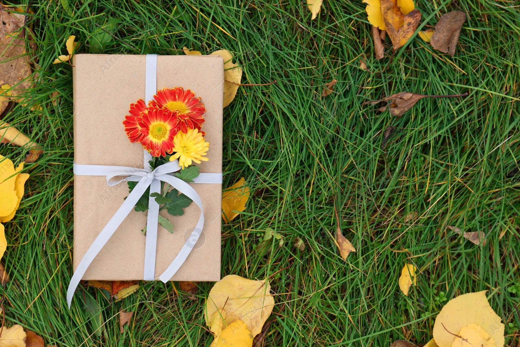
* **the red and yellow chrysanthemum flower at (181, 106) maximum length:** 4.9 cm
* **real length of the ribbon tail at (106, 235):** 13.5 cm
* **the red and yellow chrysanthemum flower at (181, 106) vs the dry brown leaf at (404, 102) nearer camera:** the red and yellow chrysanthemum flower
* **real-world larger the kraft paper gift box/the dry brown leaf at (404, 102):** the kraft paper gift box
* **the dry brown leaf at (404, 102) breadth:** 2.0 cm
